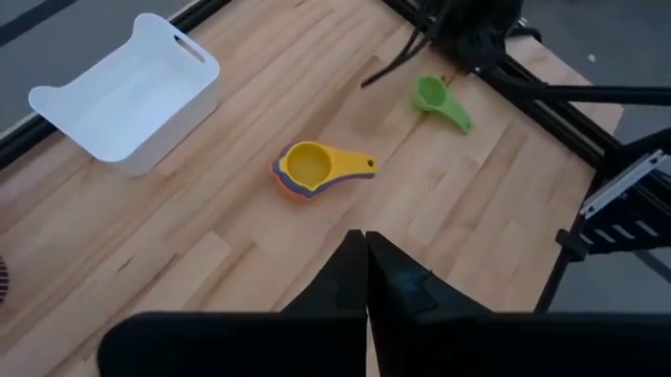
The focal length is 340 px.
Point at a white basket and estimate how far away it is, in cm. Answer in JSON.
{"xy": [126, 100], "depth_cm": 49.3}
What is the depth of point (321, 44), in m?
0.605
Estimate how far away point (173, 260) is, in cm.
45.0
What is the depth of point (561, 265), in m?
0.578
